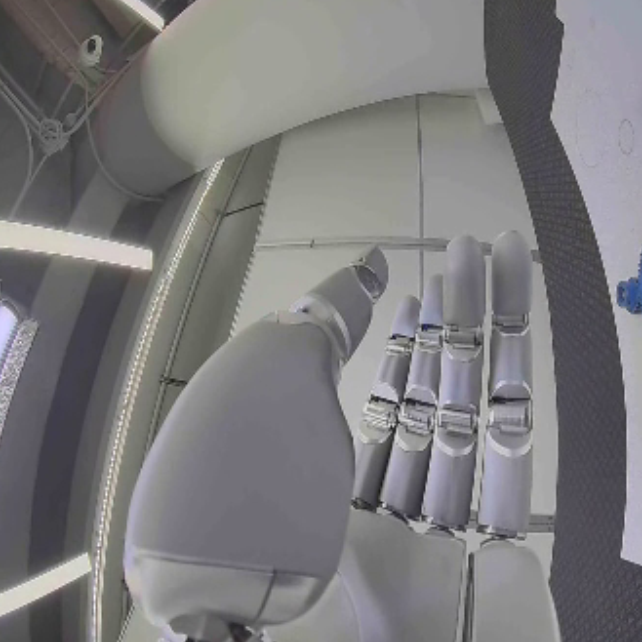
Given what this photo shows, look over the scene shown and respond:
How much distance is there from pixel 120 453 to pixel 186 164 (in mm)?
1352

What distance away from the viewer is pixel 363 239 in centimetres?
113.1

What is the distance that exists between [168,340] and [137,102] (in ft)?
3.834

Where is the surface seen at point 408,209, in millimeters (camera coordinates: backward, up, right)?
(-1102, 396, 381)

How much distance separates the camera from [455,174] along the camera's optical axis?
1065 mm

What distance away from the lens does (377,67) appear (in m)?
0.763

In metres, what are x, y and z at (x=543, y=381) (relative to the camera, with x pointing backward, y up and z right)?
(-0.748, -0.155, 0.803)

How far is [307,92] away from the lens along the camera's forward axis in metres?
0.907

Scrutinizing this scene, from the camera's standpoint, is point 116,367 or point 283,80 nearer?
point 283,80

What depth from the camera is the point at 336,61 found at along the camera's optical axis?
0.781 meters

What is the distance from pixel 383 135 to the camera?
1281 millimetres

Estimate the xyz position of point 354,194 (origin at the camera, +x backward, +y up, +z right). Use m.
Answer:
(-1.236, 0.492, 0.157)

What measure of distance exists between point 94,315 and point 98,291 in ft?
0.409

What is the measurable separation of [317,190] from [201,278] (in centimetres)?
95.3

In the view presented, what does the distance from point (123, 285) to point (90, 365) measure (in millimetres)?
467

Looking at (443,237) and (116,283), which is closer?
(443,237)

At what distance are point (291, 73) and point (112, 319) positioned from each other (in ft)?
4.981

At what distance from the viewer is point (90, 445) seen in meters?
1.140

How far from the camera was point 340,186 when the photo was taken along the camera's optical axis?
1.282 metres

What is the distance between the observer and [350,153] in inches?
52.31

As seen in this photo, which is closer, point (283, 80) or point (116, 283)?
point (283, 80)
